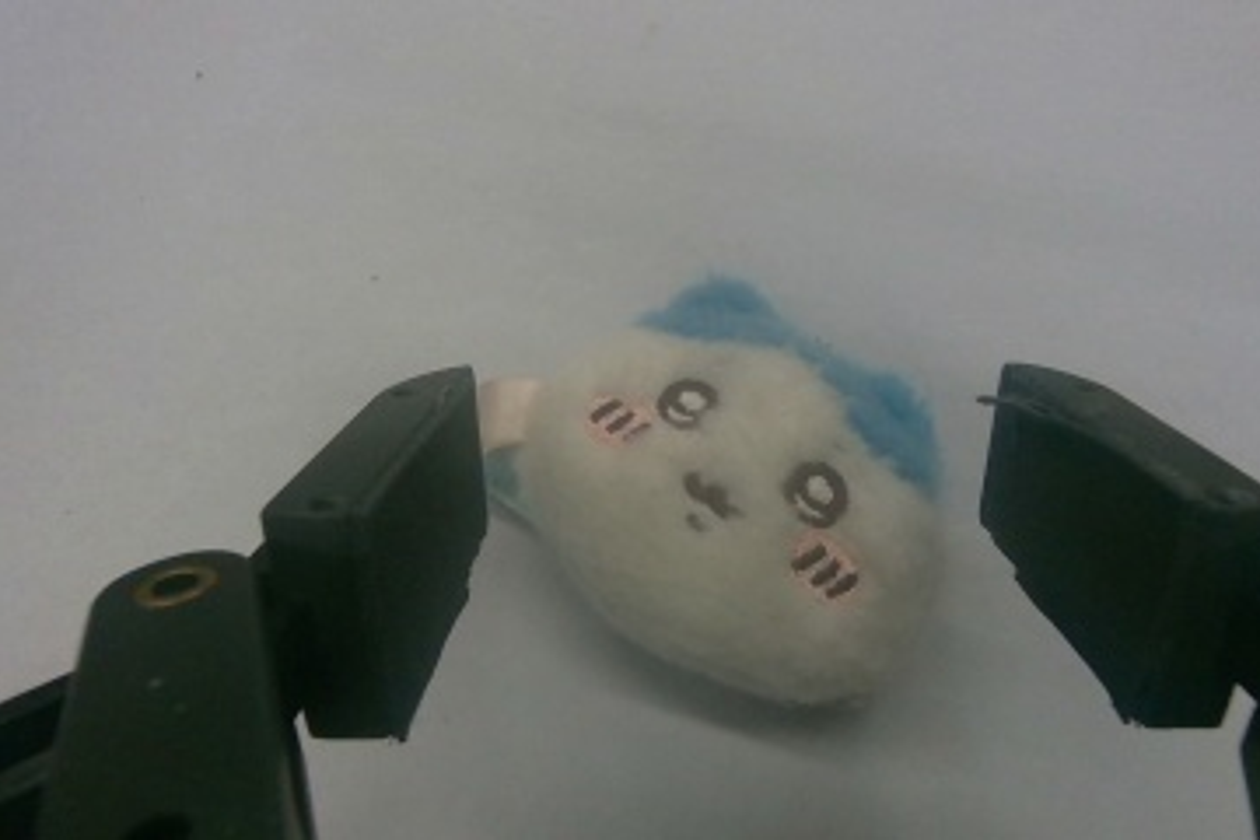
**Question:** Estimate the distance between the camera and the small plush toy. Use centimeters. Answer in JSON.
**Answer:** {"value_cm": 10}

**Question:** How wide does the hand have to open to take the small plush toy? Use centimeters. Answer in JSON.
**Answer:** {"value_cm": 6}

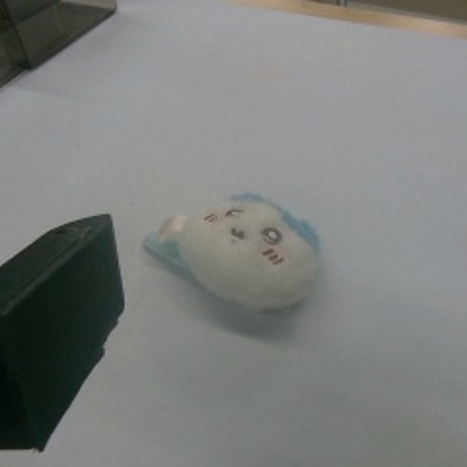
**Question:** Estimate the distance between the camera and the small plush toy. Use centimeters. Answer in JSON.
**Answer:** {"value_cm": 17}

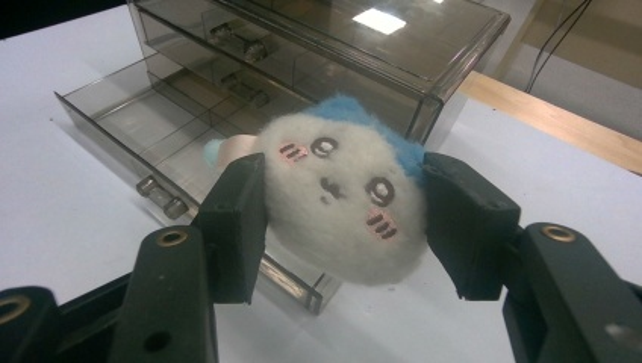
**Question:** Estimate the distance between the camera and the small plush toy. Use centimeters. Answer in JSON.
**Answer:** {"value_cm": 9}

